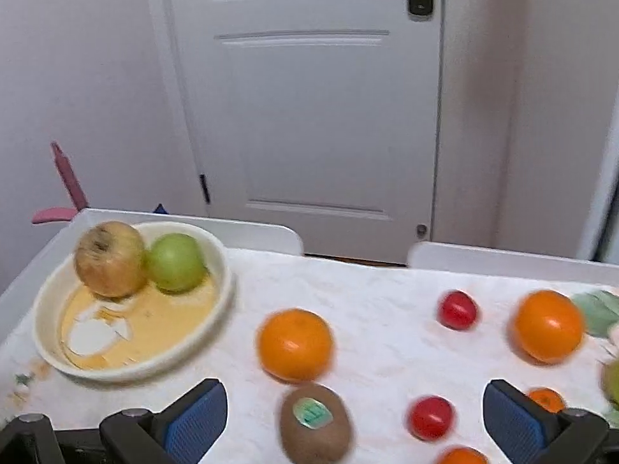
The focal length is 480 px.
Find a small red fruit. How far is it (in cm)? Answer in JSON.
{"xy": [457, 311], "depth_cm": 37.9}
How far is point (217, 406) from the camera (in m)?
0.121
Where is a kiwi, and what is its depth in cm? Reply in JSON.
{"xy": [315, 424], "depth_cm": 28.6}
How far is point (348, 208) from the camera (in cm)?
147.0
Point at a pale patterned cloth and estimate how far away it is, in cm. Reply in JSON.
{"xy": [393, 352], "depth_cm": 37.2}
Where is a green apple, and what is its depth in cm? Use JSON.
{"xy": [177, 269], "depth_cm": 40.0}
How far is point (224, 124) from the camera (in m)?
1.350
